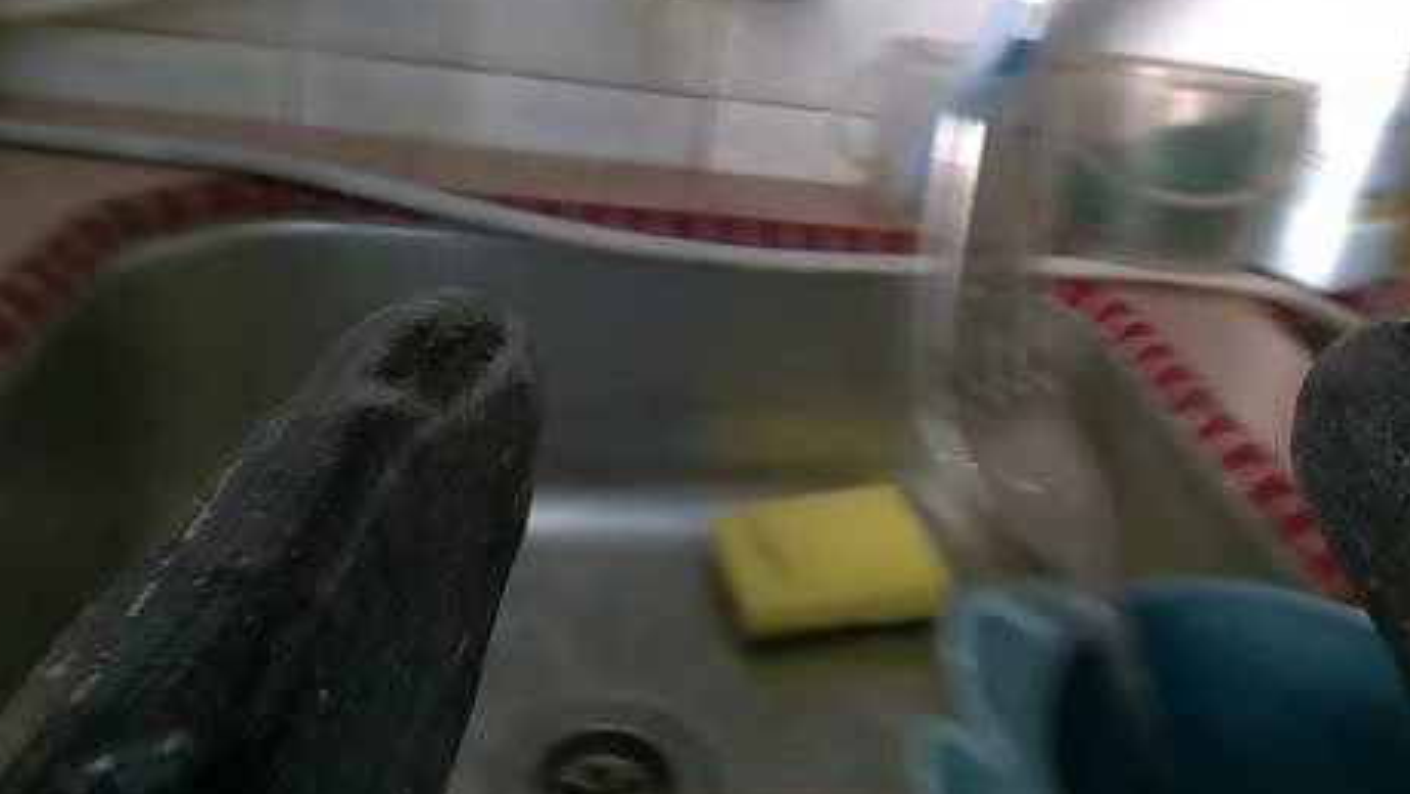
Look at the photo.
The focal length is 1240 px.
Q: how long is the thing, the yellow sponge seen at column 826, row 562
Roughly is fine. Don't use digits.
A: Ten centimetres.
